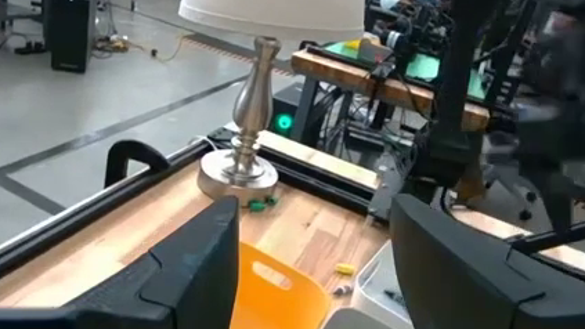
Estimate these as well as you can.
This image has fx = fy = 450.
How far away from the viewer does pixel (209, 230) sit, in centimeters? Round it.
Estimated at 8 centimeters.

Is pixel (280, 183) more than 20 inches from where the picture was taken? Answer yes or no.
Yes.

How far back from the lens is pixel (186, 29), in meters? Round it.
About 5.27 meters from the camera.

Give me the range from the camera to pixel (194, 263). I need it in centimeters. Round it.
7 centimeters from the camera.

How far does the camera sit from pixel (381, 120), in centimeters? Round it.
287 centimeters from the camera.

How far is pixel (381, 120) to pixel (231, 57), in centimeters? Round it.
241 centimeters

